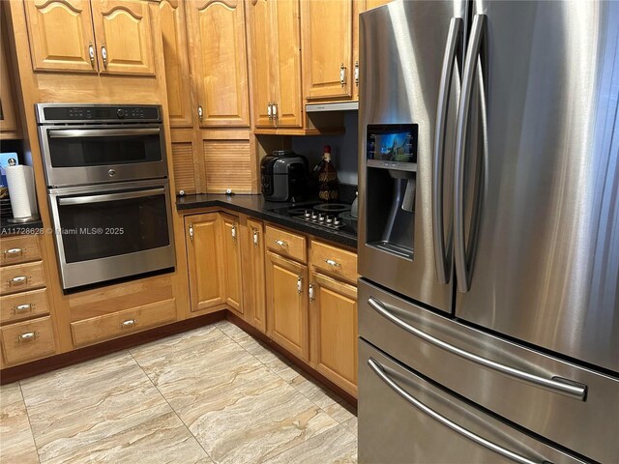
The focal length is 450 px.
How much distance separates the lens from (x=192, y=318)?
3.16 metres

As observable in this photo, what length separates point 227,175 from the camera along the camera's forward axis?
3.21m

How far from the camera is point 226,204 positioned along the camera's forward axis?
2.89m

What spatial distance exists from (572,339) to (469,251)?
312mm

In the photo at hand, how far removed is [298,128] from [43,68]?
1384mm

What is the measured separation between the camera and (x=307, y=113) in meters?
2.57

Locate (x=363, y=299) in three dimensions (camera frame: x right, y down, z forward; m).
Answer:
(0.20, 0.25, 1.67)

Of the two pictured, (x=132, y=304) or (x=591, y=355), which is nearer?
(x=591, y=355)

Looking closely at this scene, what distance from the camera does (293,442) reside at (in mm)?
2057

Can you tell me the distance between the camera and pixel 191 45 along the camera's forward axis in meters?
3.02

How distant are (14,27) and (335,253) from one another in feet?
6.51

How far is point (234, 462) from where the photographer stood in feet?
6.36

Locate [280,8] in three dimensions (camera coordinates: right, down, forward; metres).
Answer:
(-0.16, -1.28, 2.58)

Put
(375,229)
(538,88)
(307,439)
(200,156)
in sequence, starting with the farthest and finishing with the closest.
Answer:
(200,156), (307,439), (375,229), (538,88)

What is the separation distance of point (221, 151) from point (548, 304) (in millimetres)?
2534

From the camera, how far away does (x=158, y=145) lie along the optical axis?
2.77 meters

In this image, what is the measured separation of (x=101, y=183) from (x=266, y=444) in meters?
1.68

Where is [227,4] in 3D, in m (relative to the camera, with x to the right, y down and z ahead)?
(-0.53, -1.47, 2.93)

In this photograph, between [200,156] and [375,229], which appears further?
[200,156]

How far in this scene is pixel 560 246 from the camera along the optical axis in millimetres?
1026

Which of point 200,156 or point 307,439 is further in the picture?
point 200,156

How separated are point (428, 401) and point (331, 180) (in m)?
1.61

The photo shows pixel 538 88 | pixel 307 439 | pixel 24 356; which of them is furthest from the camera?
pixel 24 356
